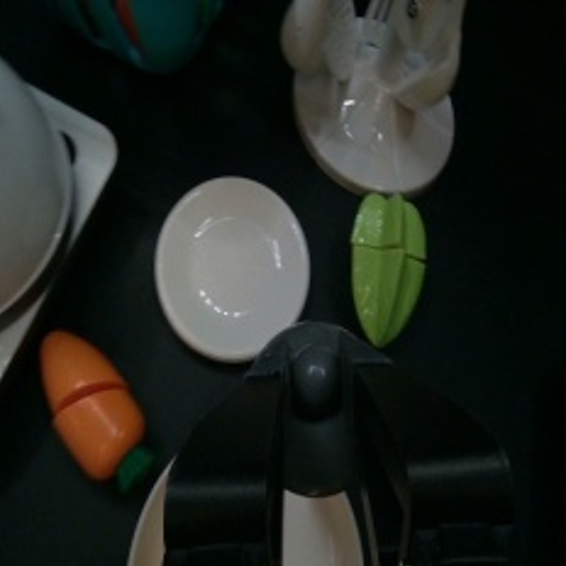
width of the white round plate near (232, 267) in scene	98mm
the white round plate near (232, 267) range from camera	256mm
